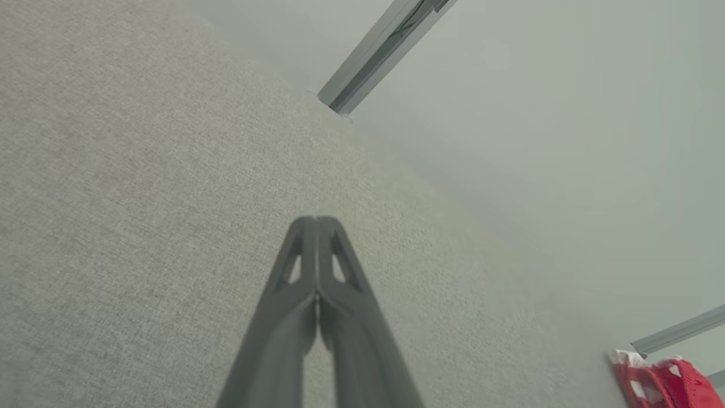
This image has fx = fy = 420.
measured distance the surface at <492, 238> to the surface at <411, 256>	185 mm.
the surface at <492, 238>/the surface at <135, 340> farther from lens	The surface at <492, 238>.
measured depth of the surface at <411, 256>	337 mm.
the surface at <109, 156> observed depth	200 mm.
